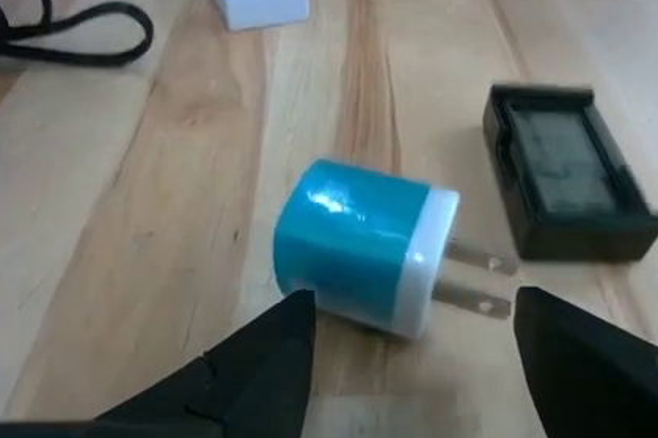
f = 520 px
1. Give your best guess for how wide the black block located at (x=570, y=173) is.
3.7 cm
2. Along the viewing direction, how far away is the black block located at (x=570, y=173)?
14.4 cm
